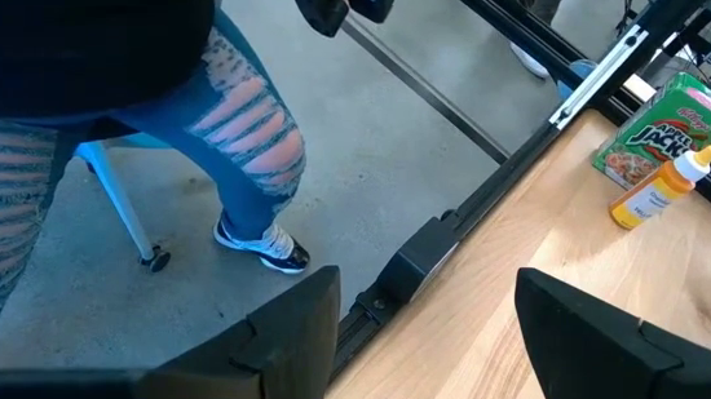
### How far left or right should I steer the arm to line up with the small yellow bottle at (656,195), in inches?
9.7 in to the right

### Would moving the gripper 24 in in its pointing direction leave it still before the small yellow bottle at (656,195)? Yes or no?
no

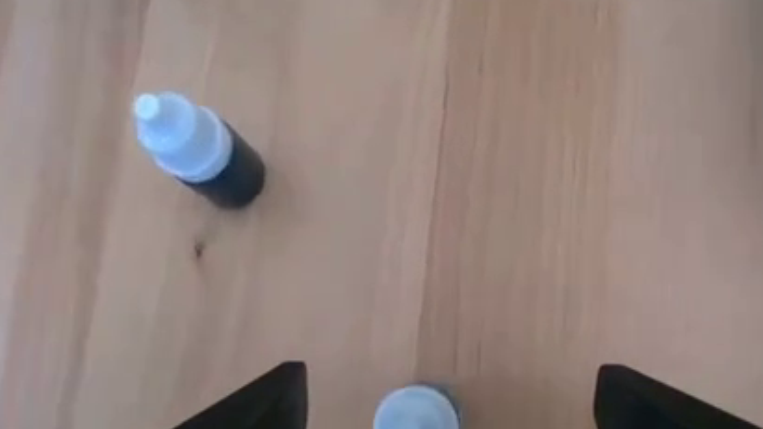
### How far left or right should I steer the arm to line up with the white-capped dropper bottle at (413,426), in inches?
0.3 in to the left

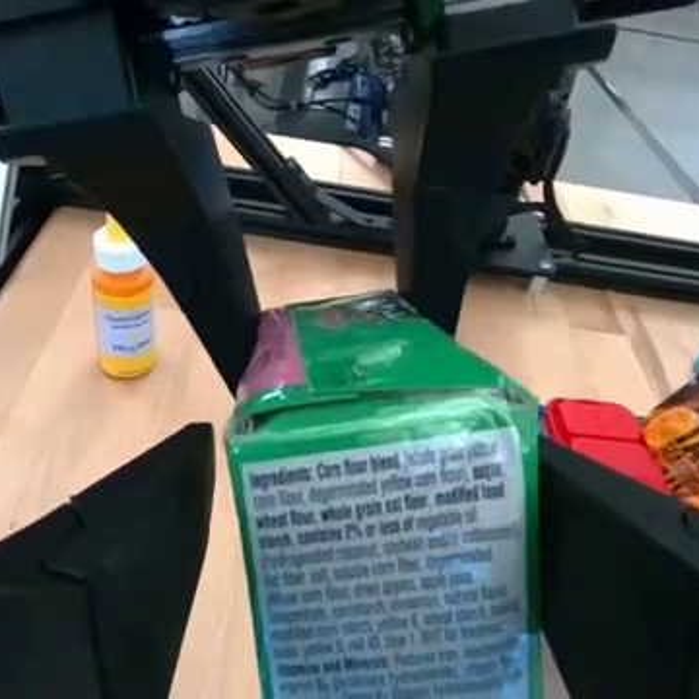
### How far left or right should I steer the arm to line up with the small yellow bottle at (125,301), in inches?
4.3 in to the left

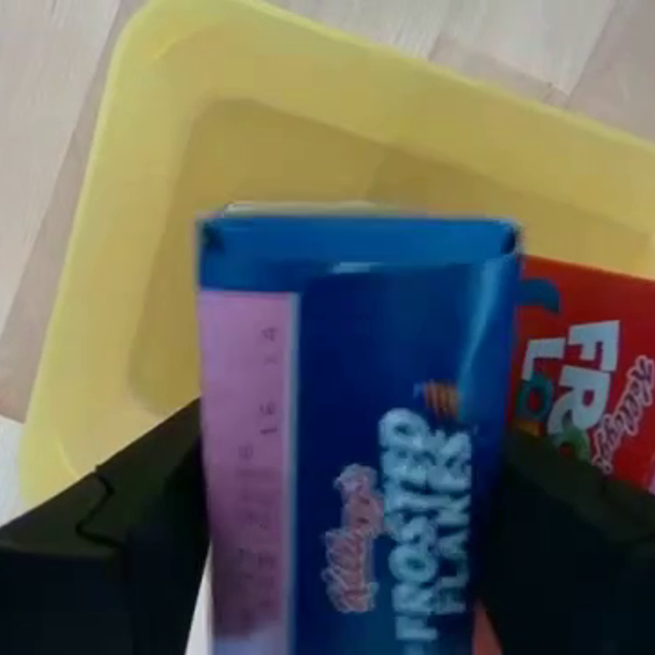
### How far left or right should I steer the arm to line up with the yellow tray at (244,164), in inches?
0.9 in to the left

